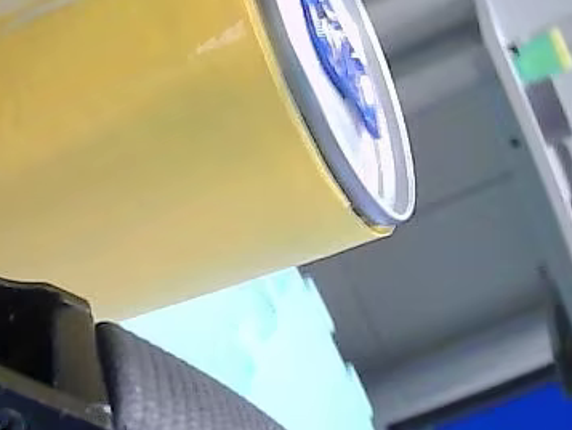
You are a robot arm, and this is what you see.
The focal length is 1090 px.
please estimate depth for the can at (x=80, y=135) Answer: It's about 114 mm away.
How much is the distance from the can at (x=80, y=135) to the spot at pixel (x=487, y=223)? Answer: About 1978 mm, straight-line.
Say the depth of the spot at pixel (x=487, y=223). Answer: Roughly 2050 mm from the viewpoint.
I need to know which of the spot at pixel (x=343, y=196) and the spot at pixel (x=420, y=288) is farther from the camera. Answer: The spot at pixel (x=420, y=288), it's more distant.
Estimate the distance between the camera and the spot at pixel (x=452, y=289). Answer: 2102 mm.
